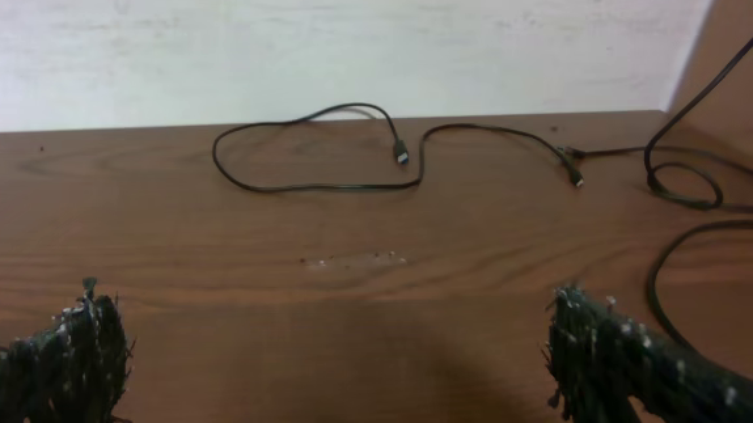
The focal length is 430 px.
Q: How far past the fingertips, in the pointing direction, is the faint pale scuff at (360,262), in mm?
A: approximately 226 millimeters
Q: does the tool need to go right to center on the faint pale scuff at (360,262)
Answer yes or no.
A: yes
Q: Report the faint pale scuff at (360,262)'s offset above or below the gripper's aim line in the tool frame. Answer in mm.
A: down 135 millimeters
